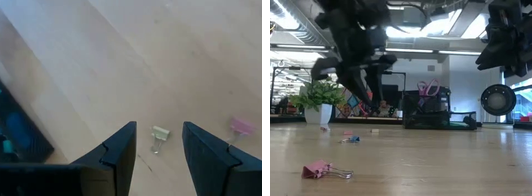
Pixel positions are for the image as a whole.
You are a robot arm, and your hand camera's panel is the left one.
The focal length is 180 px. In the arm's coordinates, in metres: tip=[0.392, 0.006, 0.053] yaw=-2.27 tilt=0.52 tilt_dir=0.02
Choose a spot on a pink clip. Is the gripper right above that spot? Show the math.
Pink clip: at (240, 127)
Going straight down, the gripper lands at: (177, 121)
Gap right in the image ≈ 0.052 m
Gap up in the image ≈ -0.003 m
Image right, in the arm's axes = (cos(yaw), sin(yaw)) = (cos(-2.27), sin(-2.27)) = (-0.644, -0.765)
Image up, in the arm's axes = (-sin(yaw), cos(yaw)) = (0.765, -0.644)
Move = gap right × image right + gap up × image up = 0.052 × (-0.644, -0.765) + (-0.003) × (0.765, -0.644) = (-0.036, -0.038) m
Goal = tip + move = (0.392, 0.006) + (-0.036, -0.038) = (0.356, -0.032) m
Length of the move = √((-0.036)² + (-0.038)²) = 0.052 m
Lined up (within 0.02 m)? 0.052 ≥ 0.02, so no
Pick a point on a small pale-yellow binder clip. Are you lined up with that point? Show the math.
Small pale-yellow binder clip: at (158, 134)
Going straight down, the gripper lands at: (177, 121)
Gap right in the image ≈ -0.017 m
Gap up in the image ≈ -0.012 m
Image right, in the arm's axes = (cos(yaw), sin(yaw)) = (cos(-2.27), sin(-2.27)) = (-0.644, -0.765)
Image up, in the arm's axes = (-sin(yaw), cos(yaw)) = (0.765, -0.644)
Move = gap right × image right + gap up × image up = -0.017 × (-0.644, -0.765) + (-0.012) × (0.765, -0.644) = (0.002, 0.021) m
Goal = tip + move = (0.392, 0.006) + (0.002, 0.021) = (0.394, 0.027) m
Length of the move = √(0.002² + 0.021²) = 0.021 m
Lined up (within 0.02 m)? 0.021 ≥ 0.02, so no
